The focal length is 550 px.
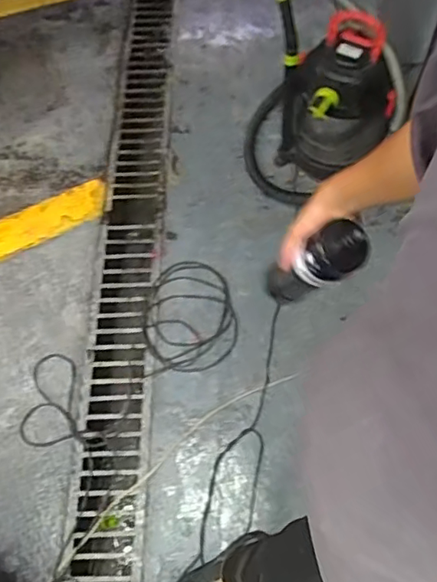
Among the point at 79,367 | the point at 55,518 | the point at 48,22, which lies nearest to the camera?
the point at 55,518

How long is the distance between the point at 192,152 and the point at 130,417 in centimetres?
93.1

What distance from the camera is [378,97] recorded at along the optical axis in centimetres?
155.1

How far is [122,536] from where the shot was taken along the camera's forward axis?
1.499m

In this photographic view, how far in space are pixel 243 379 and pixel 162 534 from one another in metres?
0.462

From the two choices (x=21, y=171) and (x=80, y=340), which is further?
(x=21, y=171)

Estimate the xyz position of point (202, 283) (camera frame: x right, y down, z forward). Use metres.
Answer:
(-0.051, -0.023, 1.733)

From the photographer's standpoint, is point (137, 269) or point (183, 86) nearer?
point (137, 269)

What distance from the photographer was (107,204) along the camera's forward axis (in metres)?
1.902

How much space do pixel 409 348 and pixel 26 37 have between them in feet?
7.795

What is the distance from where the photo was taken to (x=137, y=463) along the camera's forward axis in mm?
1559

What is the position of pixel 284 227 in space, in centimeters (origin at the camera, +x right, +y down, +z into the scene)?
(20.8, -20.3, 174.5)

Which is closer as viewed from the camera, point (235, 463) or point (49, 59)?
point (235, 463)

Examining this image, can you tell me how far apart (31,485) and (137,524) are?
0.310 meters

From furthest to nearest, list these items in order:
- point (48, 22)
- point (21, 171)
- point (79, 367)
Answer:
1. point (48, 22)
2. point (21, 171)
3. point (79, 367)

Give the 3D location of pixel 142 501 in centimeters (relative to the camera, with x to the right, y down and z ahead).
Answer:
(-20.3, 56.7, 152.2)

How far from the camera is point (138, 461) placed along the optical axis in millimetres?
1561

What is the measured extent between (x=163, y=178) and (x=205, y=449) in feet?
3.008

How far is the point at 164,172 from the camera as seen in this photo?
192.0 cm

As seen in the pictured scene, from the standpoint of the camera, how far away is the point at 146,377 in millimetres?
1653

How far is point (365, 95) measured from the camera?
154.0 centimetres

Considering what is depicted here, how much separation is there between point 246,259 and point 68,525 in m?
0.893

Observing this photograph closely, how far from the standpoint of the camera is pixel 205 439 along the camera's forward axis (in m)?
1.565
